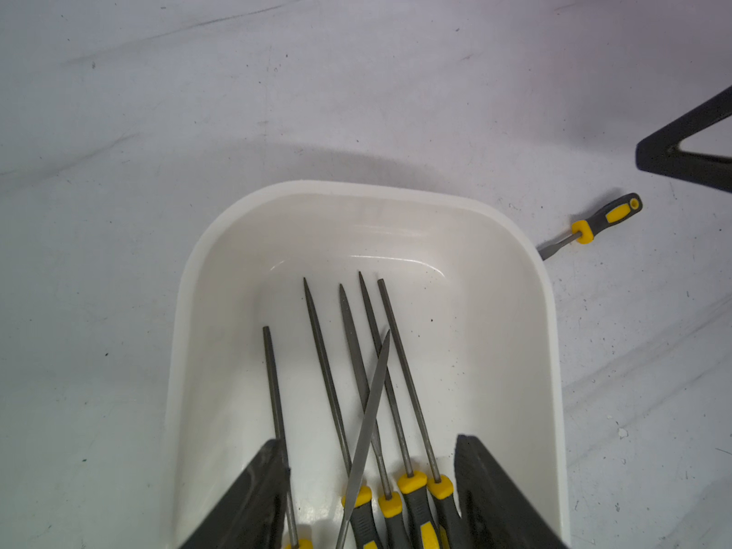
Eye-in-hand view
- Depth estimate for point column 138, row 492, please.
- 15.4cm
- Depth reading at point column 125, row 97?
- 17.3cm
- Find the distance between point column 6, row 52 and point column 551, row 471.
- 34.4cm
- How far is point column 17, row 89 from where the picture was taken?
- 16.0cm
